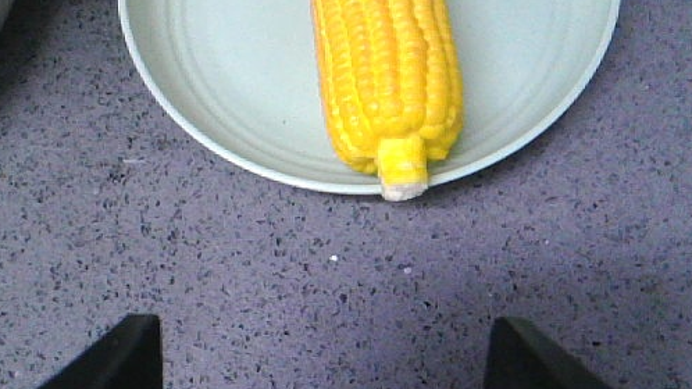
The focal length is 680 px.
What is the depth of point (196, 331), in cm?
24.7
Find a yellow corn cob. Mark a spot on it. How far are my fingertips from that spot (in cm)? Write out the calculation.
Where the fingertips would meet: pixel (331, 365), depth: about 12.0 cm
Yellow corn cob: pixel (386, 50), depth: about 22.2 cm
Forward = object depth - fingertip depth = 22.2 - 12.0 = 10.2 cm
Right of the fingertips: about 1.8 cm
Down from the fingertips: about -7.7 cm
Distance = sqrt(forward^2 + right^2 + down^2) = sqrt(10.2^2 + 1.8^2 + (-7.7)^2) = 12.9 cm
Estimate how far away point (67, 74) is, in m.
0.287
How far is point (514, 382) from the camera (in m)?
0.105
